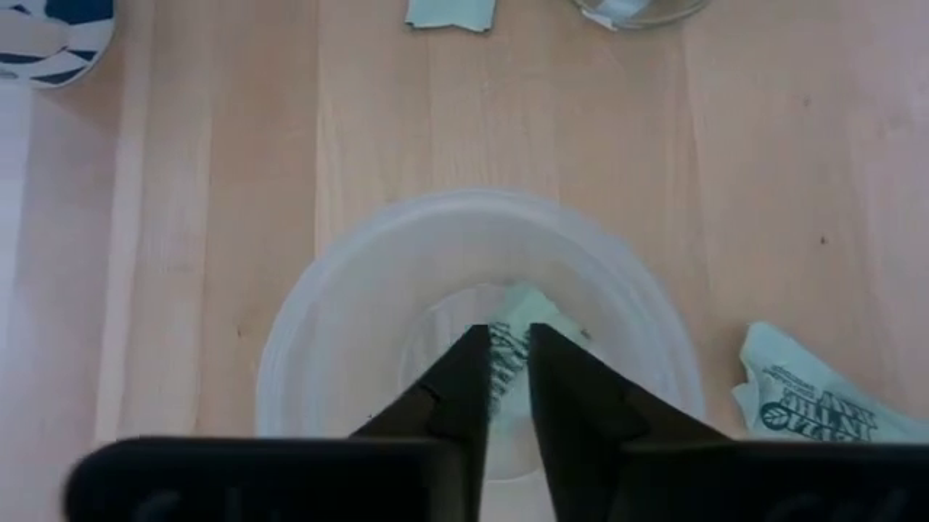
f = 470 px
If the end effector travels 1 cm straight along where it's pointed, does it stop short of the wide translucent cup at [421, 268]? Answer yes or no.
yes
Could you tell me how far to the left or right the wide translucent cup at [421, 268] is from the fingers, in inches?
left: 0.9 in
